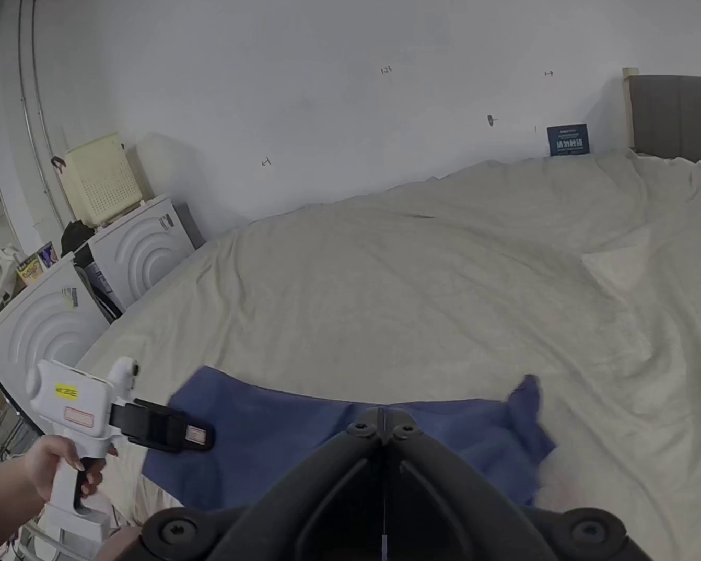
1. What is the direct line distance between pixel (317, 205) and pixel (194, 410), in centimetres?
102.2 cm
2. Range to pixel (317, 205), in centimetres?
122.5 cm
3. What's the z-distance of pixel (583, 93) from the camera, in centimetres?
73.4 cm
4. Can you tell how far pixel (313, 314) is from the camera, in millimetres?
504 mm
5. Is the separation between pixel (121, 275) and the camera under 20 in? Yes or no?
No
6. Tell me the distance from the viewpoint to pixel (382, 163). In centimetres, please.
114.5 cm
